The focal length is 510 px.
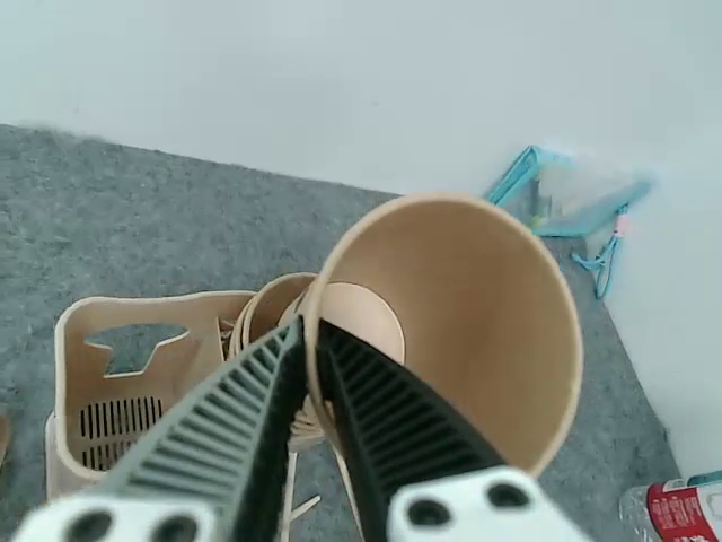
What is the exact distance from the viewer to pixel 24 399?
33.1cm

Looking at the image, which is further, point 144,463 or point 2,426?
point 2,426

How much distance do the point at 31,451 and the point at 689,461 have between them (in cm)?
70.1

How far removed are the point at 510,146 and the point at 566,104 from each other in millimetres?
71

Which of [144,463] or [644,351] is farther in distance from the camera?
[644,351]

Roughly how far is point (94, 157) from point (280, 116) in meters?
0.171

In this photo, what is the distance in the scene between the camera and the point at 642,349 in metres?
0.704

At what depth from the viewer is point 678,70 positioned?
1.789 ft

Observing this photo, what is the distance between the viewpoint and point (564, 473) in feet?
1.735

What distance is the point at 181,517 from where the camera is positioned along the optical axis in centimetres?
7.2

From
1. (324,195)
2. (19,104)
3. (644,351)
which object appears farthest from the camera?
(644,351)

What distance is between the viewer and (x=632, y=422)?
2.094 ft

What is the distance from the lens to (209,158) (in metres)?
0.493

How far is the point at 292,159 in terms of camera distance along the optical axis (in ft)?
1.704

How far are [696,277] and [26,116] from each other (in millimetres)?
750

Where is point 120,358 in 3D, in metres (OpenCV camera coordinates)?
(-0.175, 0.062, 0.373)

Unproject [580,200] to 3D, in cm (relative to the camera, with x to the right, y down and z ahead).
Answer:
(30.8, -10.1, 71.4)

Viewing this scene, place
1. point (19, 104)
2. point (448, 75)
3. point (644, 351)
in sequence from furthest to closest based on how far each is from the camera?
1. point (644, 351)
2. point (448, 75)
3. point (19, 104)

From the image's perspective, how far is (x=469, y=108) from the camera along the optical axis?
522 millimetres

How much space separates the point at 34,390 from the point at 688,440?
70.6 centimetres

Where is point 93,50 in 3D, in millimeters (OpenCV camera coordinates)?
(-198, -165, 378)

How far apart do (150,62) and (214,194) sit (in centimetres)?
13.8
